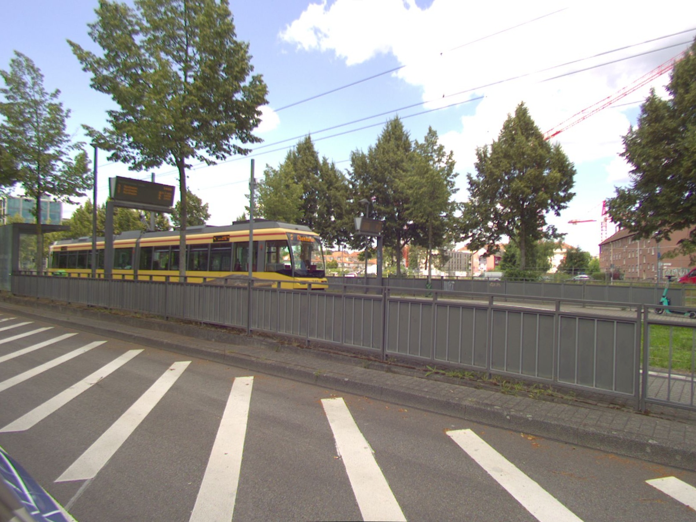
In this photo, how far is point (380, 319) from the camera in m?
5.68

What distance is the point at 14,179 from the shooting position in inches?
594

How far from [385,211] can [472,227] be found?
6.17m

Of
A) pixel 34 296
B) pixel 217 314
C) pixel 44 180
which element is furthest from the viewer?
pixel 44 180

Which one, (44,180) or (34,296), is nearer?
(34,296)

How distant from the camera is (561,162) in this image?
2612cm

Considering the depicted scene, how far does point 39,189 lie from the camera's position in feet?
52.4

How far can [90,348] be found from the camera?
26.7 ft

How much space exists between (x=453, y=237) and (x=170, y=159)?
2270cm

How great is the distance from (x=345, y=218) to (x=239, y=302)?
31650 mm

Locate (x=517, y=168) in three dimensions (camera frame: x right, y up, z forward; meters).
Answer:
(10.33, 5.44, 26.06)

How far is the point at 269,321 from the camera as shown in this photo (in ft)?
23.4

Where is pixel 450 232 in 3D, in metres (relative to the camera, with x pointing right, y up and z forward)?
(7.13, 1.92, 29.96)

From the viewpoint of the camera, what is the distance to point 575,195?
26927mm

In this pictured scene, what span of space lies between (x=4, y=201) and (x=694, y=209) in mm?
35209

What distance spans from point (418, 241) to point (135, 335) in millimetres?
28831

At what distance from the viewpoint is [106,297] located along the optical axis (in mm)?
11339

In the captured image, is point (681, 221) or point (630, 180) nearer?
point (681, 221)

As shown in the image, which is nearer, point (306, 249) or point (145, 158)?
point (145, 158)

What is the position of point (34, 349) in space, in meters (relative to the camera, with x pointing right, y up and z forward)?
(-5.80, -1.59, 8.22)

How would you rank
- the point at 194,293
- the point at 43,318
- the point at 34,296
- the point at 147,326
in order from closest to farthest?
1. the point at 194,293
2. the point at 147,326
3. the point at 43,318
4. the point at 34,296

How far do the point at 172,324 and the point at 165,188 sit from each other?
527 centimetres

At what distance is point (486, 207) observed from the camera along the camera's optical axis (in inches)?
1166
